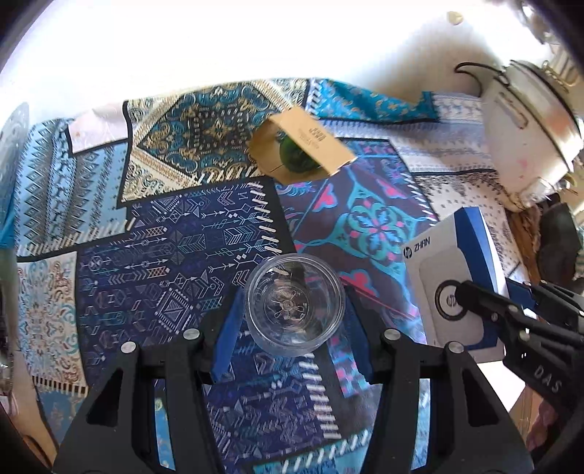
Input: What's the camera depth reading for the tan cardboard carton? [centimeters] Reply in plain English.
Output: In camera coordinates, the tan cardboard carton has a depth of 17.4 cm.
